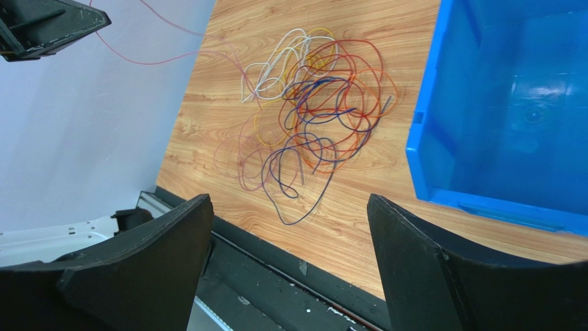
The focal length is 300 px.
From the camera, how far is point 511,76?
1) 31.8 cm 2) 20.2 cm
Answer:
1) 31.8 cm
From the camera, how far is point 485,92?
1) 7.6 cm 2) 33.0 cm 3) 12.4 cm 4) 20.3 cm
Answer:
2) 33.0 cm
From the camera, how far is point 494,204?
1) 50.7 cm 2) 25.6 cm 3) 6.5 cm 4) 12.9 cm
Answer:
2) 25.6 cm
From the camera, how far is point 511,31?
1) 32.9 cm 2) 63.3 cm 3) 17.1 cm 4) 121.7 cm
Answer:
1) 32.9 cm
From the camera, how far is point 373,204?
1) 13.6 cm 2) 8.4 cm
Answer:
1) 13.6 cm
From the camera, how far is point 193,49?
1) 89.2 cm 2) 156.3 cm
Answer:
1) 89.2 cm
